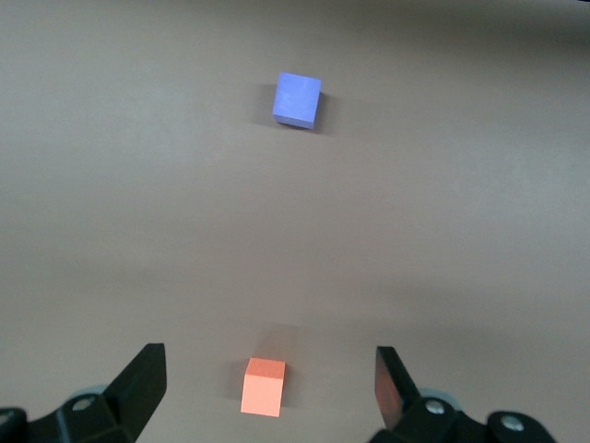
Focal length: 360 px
Depth estimate for the orange block at 265,386, please.
(A) 4.5 inches
(B) 9.9 inches
(C) 21.8 inches
(C)
Let me know the depth of the spot at pixel 140,336.
(A) 45.1 inches
(B) 23.8 inches
(B)
The spot at pixel 228,182 is how far from the camera?
(A) 22.7 inches
(B) 38.2 inches
(A)
how far is the spot at pixel 468,242 from the orange block at 265,386 in real life
(A) 15.7 inches
(B) 7.7 inches
(A)
i need the depth for the spot at pixel 182,316
(A) 41.9 inches
(B) 23.7 inches
(C) 13.4 inches
(B)
What's the straight distance from the spot at pixel 430,303 over to the spot at pixel 560,268?
(A) 3.9 inches
(B) 41.5 inches
(C) 18.9 inches
(D) 8.6 inches
(D)
